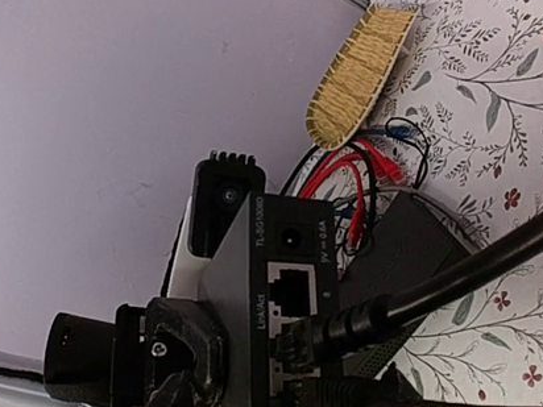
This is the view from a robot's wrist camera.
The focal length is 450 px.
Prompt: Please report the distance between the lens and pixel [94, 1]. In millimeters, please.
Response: I'd say 591 millimeters.

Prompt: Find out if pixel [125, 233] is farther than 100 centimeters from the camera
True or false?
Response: false

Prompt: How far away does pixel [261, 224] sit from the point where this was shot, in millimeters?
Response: Maybe 119 millimeters.

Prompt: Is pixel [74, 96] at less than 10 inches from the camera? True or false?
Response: false

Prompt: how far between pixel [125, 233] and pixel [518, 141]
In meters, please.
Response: It comes to 0.556 meters.

